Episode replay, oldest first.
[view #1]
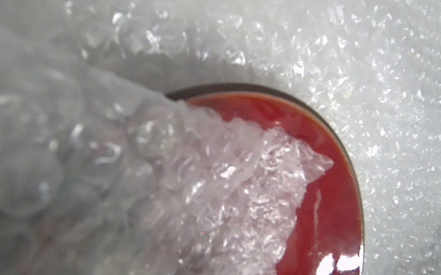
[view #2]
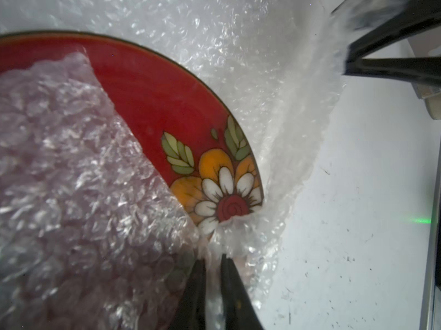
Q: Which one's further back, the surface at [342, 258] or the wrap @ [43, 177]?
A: surface at [342, 258]
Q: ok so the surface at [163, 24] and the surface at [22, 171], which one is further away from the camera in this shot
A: surface at [163, 24]
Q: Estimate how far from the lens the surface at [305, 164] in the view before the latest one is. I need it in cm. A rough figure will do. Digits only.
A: 12
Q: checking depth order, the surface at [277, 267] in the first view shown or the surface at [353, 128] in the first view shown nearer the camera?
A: surface at [277, 267] in the first view shown
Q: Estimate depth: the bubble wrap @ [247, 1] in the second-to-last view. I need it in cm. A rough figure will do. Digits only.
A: 11
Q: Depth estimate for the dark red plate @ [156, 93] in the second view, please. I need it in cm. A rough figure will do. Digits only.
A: 10
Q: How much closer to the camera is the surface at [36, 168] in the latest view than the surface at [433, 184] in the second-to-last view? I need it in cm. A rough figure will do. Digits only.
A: 18
